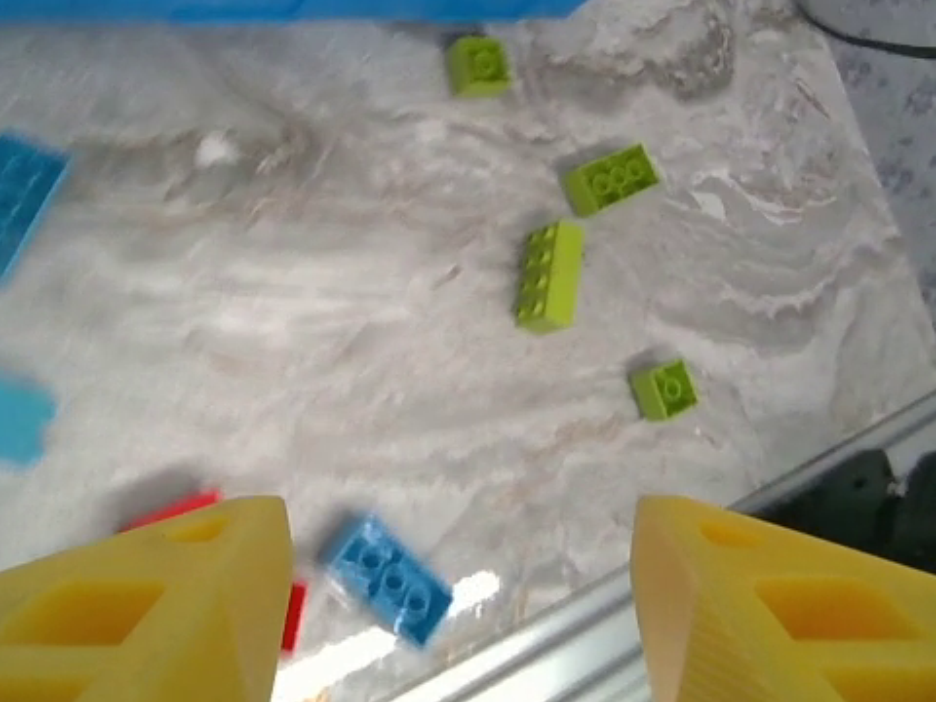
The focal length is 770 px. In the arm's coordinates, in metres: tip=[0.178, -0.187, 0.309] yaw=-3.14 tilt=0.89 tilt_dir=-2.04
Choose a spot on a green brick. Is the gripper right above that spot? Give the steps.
Green brick: pixel (603, 182)
Going straight down, the gripper lands at: (135, 510)
Gap right in the image: about 0.260 m
Gap up in the image: about 0.205 m
Image right, in the arm's axes = (cos(yaw), sin(yaw)) = (cos(-3.14), sin(-3.14)) = (-1.000, -0.002)
Image up, in the arm's axes = (-sin(yaw), cos(yaw)) = (0.002, -1.000)
Move = gap right * image right + gap up * image up = 0.260 * (-1.000, -0.002) + 0.205 * (0.002, -1.000) = (-0.260, -0.206) m
New position = tip + move = (0.178, -0.187) + (-0.260, -0.206) = (-0.082, -0.393) m
Distance to move = sqrt((-0.260)^2 + (-0.206)^2) = 0.332 m
Lined up (within 0.02 m)? 0.332 >= 0.02, so no
